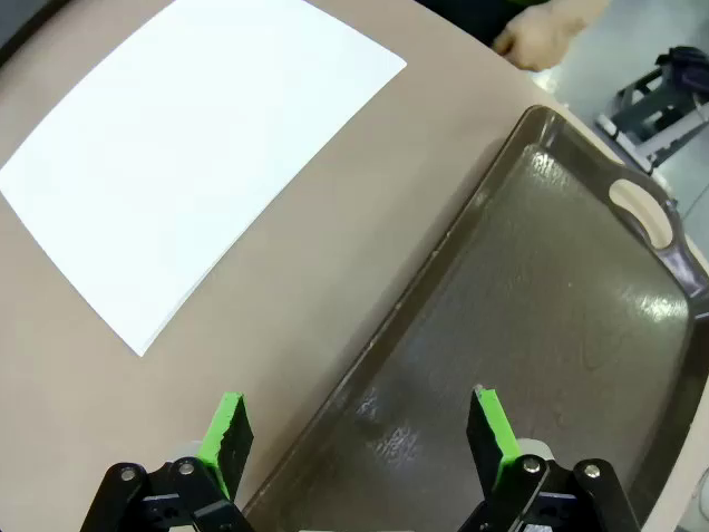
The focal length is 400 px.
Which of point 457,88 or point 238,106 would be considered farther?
point 457,88

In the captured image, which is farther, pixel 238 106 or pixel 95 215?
pixel 238 106

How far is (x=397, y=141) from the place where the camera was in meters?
0.283

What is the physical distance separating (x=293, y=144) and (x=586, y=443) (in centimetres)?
31.0

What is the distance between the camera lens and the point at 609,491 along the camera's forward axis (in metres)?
0.076

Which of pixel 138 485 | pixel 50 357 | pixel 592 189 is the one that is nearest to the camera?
pixel 138 485

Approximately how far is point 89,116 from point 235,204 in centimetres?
15.5

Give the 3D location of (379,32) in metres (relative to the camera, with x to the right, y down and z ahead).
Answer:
(0.021, -0.200, 0.306)

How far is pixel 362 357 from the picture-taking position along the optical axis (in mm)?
217

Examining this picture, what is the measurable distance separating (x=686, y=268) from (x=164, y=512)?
41.8 cm

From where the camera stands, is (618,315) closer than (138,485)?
No

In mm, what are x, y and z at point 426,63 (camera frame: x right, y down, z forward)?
(60, -170, 305)

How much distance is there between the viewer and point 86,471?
0.672 ft

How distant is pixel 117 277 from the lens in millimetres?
237

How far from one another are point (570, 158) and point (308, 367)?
10.31 inches

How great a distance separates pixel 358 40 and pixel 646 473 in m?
0.441

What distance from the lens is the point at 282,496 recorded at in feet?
0.686

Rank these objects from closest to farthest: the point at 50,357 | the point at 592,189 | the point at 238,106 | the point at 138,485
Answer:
the point at 138,485, the point at 50,357, the point at 238,106, the point at 592,189

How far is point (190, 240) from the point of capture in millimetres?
248

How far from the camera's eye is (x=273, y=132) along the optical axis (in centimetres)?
27.2

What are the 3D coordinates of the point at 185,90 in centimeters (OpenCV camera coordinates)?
(-12.9, -13.5, 27.1)

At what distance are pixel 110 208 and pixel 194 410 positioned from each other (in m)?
0.151

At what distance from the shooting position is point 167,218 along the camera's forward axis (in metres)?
0.250
